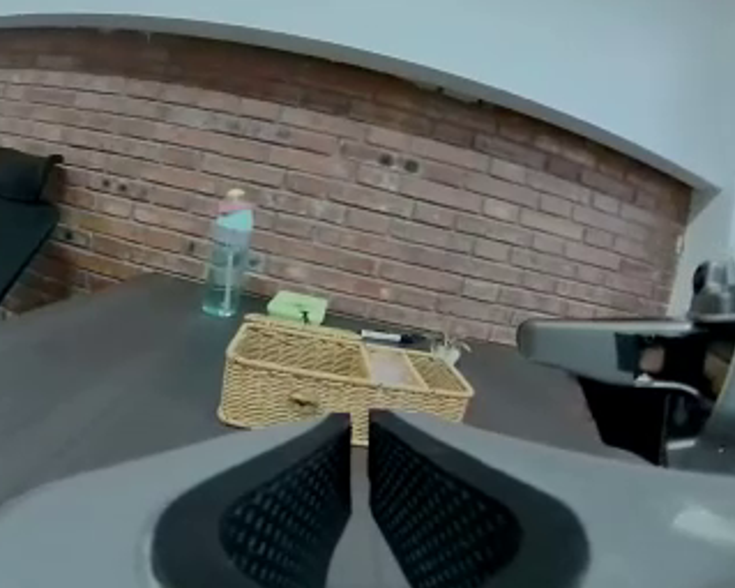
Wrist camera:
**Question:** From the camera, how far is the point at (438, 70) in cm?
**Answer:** 73.6 centimetres

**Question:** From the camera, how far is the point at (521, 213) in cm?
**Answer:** 96.2 centimetres

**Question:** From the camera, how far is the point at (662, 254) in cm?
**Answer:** 103.8 centimetres

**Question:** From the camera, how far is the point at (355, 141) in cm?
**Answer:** 88.5 centimetres

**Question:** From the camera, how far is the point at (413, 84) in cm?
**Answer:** 85.8 centimetres

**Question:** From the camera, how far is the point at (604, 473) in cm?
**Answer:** 6.8 centimetres

